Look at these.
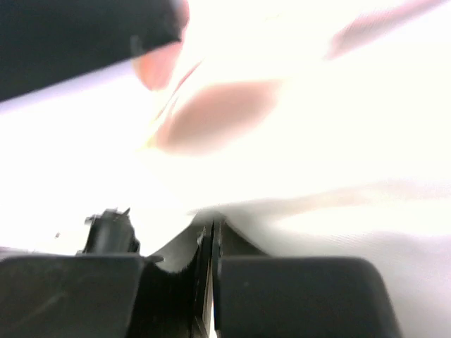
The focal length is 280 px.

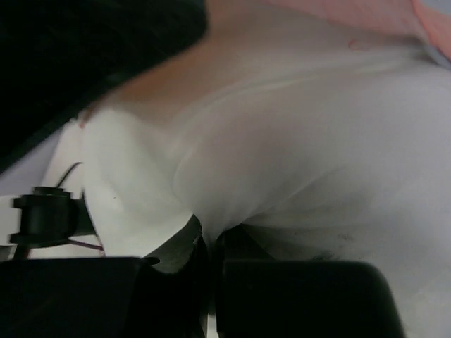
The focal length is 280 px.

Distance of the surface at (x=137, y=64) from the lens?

2.6 inches

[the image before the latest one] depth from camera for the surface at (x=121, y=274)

1.3 inches

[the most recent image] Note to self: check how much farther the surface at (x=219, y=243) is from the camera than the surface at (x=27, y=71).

1.3 inches

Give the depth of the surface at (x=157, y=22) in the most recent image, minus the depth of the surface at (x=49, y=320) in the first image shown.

1.2 inches

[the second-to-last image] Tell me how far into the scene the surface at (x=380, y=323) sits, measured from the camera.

1.2 inches

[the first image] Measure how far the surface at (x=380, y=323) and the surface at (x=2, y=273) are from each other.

1.7 inches

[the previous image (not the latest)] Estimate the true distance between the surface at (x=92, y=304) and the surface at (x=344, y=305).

1.1 inches

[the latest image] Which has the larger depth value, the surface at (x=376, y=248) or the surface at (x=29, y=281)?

the surface at (x=376, y=248)

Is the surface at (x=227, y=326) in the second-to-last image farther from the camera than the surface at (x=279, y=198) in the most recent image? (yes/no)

no

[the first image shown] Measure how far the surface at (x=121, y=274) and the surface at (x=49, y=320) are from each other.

0.3 inches

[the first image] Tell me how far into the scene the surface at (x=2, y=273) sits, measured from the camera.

1.3 inches

